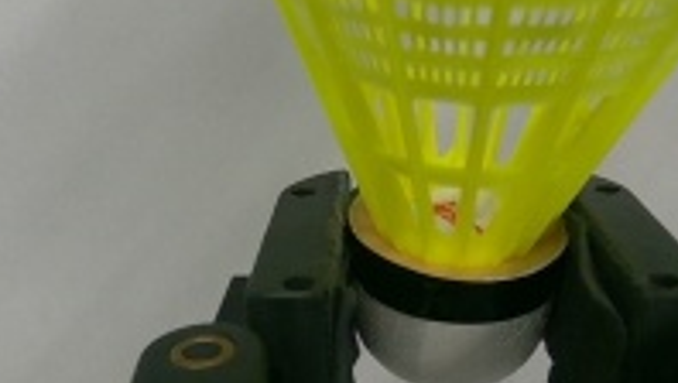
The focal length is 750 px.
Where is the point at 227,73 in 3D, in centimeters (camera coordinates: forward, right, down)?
(16.6, -2.4, -2.5)

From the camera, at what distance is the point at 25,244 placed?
0.508 ft

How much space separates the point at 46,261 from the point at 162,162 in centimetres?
3.1

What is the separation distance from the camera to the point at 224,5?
0.557 ft

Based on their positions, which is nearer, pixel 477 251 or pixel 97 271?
pixel 477 251

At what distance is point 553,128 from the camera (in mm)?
74

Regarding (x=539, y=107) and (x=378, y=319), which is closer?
(x=539, y=107)

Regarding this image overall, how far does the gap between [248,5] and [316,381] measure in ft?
0.362

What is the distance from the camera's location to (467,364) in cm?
9.5

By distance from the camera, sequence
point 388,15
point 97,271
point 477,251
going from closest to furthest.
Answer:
point 388,15 → point 477,251 → point 97,271

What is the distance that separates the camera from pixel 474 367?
95mm

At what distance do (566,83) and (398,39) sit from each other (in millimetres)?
16

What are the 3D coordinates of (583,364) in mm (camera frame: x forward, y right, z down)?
(87, 30, 21)

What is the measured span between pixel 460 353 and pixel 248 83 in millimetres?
92

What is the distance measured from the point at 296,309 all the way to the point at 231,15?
0.344ft

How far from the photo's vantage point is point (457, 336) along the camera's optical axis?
92 millimetres

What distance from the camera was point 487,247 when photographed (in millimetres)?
88

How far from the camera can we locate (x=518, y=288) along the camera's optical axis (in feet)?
0.293

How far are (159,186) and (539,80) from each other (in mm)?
106

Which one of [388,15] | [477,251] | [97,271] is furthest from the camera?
[97,271]

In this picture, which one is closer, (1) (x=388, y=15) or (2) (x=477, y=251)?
(1) (x=388, y=15)

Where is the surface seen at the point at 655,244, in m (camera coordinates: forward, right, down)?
(0.089, 0.039, 0.007)

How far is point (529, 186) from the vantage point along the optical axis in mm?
81
